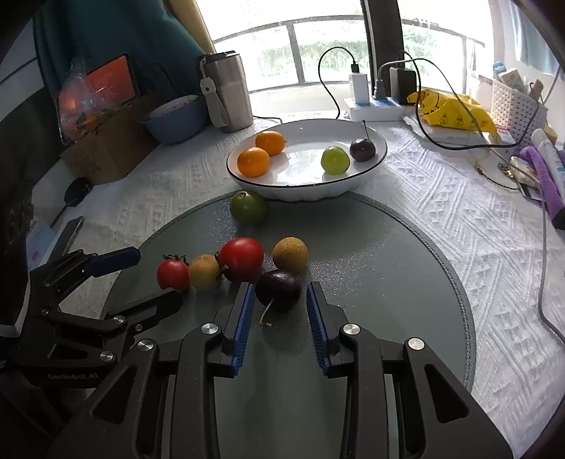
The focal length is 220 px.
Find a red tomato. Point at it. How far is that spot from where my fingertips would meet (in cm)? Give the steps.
Where the fingertips would meet: at (281, 290), depth ≈ 12.9 cm
Red tomato: at (240, 255), depth ≈ 14.2 cm
Forward = object depth - fingertip depth = 14.2 - 12.9 = 1.3 cm
Right of the fingertips ≈ -2.7 cm
Down from the fingertips ≈ -2.0 cm
Straight-line distance = sqrt(forward^2 + right^2 + down^2) = sqrt(1.3^2 + (-2.7)^2 + (-2.0)^2) = 3.6 cm
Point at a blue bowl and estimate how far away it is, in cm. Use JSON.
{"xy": [175, 121], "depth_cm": 36.1}
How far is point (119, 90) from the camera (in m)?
0.348
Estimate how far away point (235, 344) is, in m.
0.073
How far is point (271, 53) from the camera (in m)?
1.387
